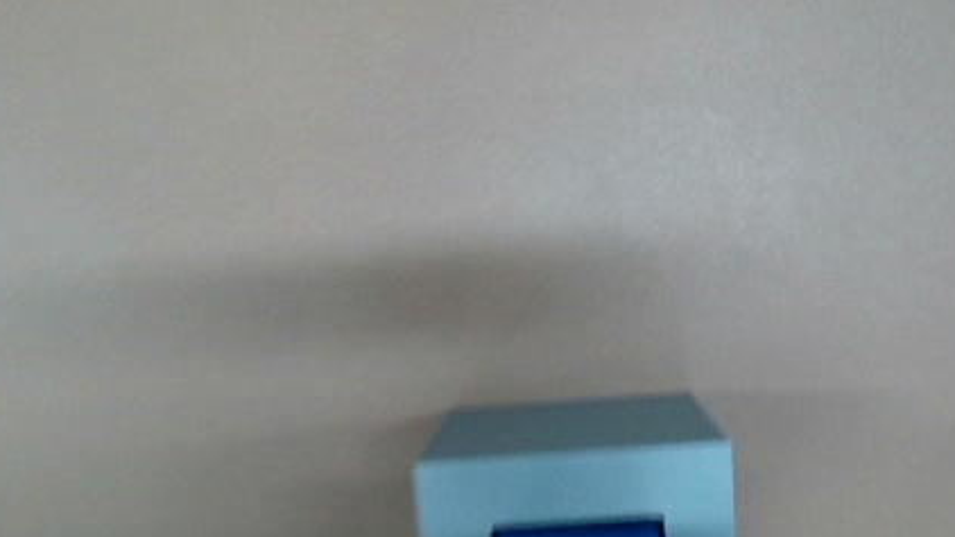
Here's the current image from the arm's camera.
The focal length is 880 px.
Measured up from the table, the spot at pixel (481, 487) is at 7.5 centimetres.
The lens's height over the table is 32.4 centimetres.
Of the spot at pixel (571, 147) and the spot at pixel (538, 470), the spot at pixel (538, 470) is higher.
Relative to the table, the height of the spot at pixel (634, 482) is 7.5 centimetres.
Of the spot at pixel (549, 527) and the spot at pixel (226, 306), the spot at pixel (549, 527) is higher.
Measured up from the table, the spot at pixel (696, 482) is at 7.4 centimetres.
